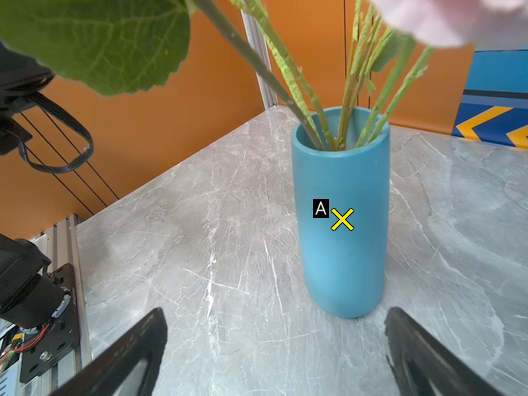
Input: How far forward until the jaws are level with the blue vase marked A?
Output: Approximately 8.2cm.
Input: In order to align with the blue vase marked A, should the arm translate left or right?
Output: Right.
